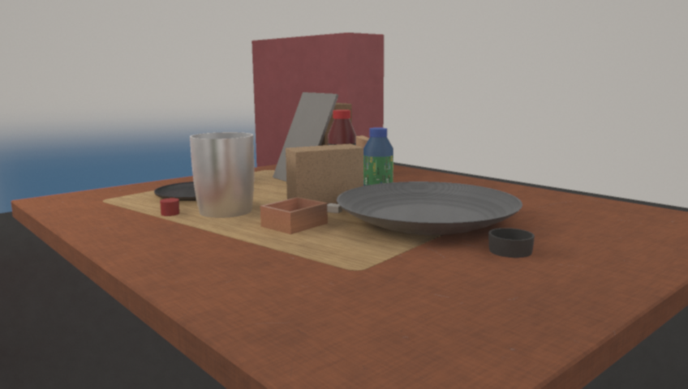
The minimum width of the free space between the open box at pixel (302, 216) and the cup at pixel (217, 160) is 62 millimeters.
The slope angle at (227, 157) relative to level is 89°.
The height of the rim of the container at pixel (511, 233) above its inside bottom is 17 millimeters.
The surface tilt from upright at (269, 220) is 0°.
